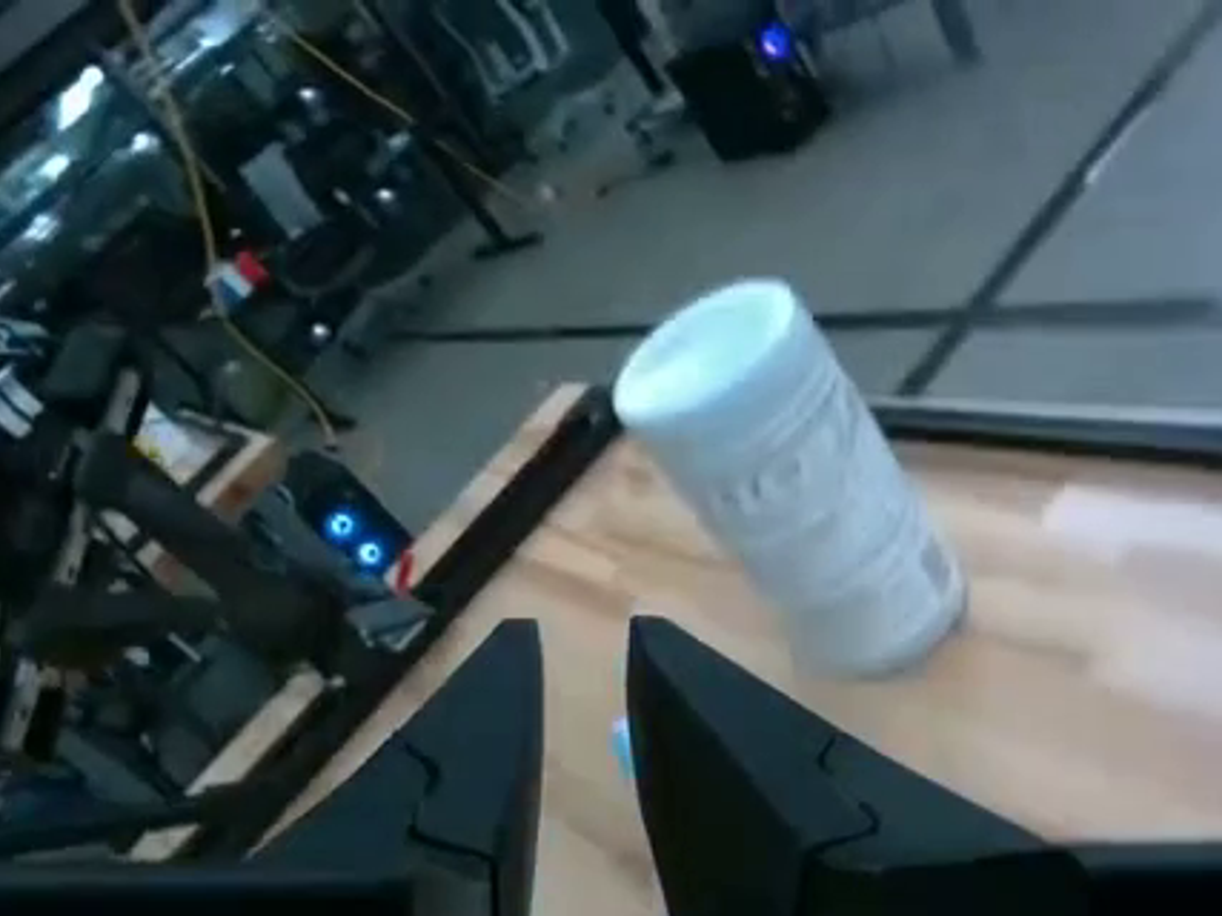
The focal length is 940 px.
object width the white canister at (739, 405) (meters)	0.10
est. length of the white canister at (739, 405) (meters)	0.23
